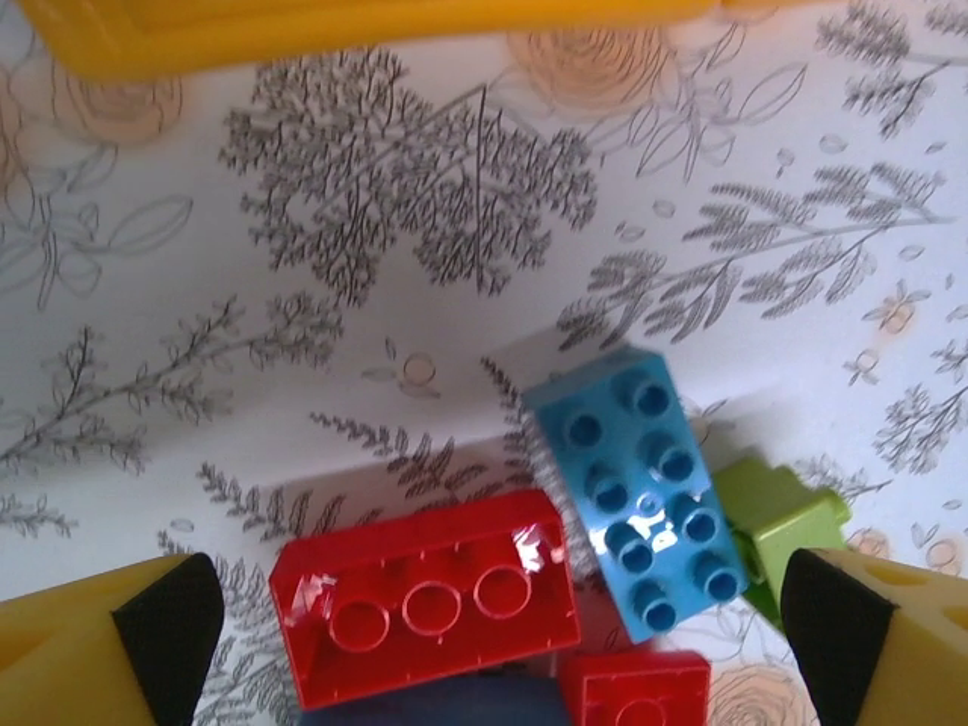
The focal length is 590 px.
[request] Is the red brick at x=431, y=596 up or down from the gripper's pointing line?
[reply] down
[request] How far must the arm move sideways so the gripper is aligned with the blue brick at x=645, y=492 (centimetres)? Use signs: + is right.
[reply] +3.4
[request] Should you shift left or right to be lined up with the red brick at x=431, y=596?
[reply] left
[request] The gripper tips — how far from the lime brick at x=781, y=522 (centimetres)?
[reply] 7.1
